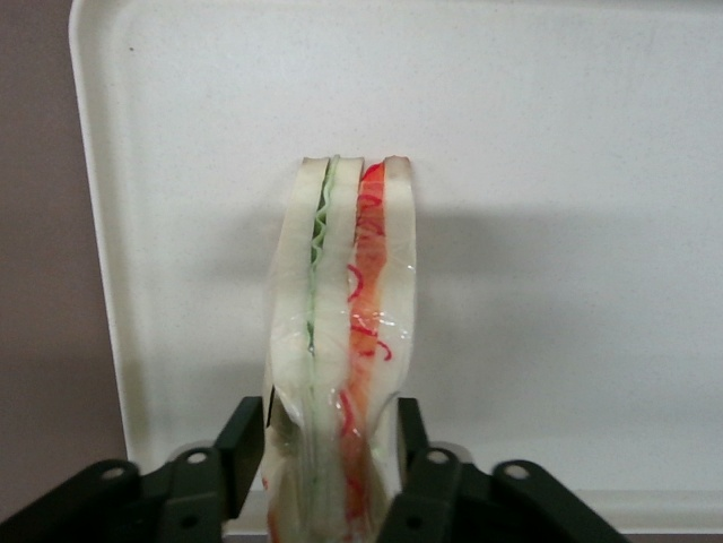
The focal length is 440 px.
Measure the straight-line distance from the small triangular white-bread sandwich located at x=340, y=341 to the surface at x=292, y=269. roughly 3.1 cm
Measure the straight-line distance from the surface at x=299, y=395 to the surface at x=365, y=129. roughly 11.4 cm
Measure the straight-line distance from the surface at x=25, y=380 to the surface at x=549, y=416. roughly 26.9 cm
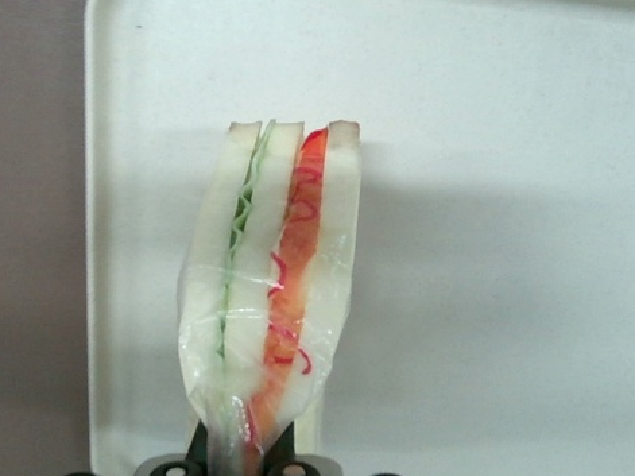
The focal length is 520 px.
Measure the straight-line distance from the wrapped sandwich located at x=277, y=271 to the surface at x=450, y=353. roughly 13.9 cm
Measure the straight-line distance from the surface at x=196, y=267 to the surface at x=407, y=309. roughly 12.7 cm
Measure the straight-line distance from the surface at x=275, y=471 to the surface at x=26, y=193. roughly 18.0 cm
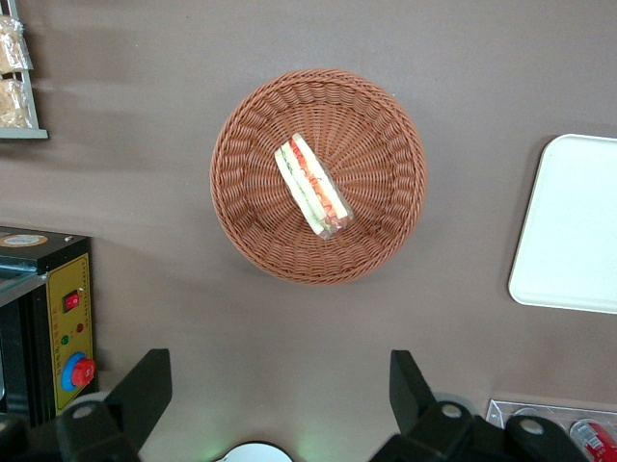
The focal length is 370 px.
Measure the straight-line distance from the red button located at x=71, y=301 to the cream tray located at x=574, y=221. roughly 77.3 cm
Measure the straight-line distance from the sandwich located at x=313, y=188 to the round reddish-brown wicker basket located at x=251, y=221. roughly 13.9 cm
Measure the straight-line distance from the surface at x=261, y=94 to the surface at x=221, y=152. roughly 9.2 cm
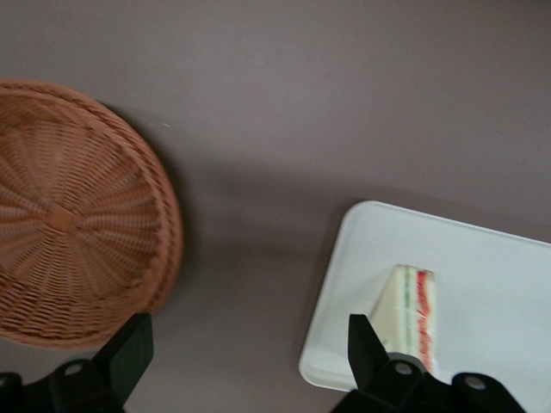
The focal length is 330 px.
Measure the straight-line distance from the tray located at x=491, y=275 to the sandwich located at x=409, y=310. roughly 13.0 cm
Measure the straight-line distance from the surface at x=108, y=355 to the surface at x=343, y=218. roughly 32.5 cm
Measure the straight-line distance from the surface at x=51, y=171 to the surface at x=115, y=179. roughly 7.3 cm
